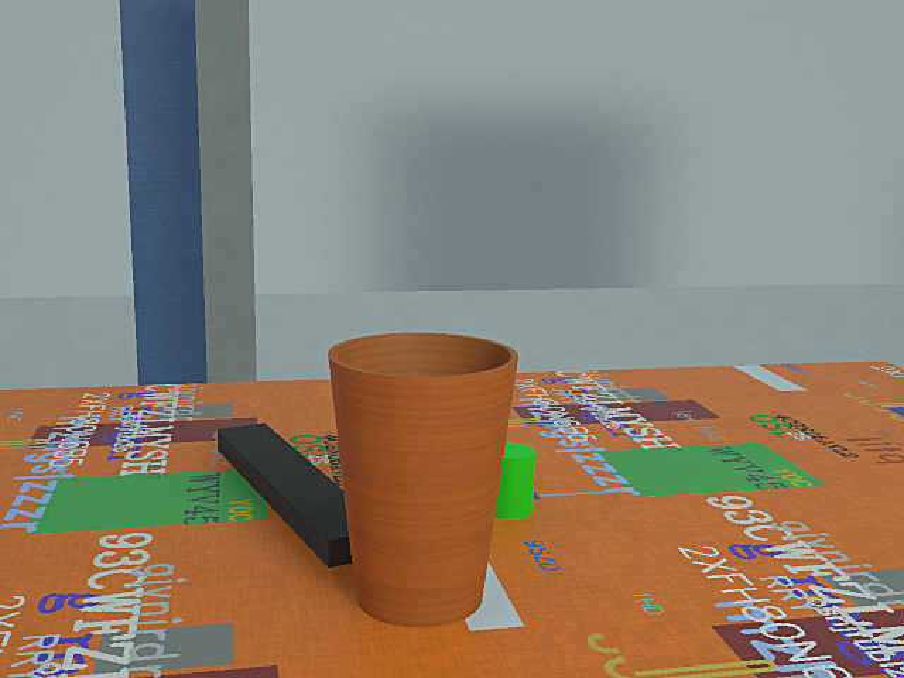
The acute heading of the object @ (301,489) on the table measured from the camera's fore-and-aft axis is 29°.
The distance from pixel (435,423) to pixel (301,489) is 16.5 centimeters.
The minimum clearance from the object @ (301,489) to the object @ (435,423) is 1.5 centimeters.
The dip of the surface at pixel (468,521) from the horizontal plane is 84°.
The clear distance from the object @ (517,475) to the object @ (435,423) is 6.6 centimeters.
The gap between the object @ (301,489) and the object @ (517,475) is 7.0 centimeters.
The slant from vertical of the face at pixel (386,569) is 6°.
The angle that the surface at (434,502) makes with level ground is 84°.
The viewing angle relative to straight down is 77°.
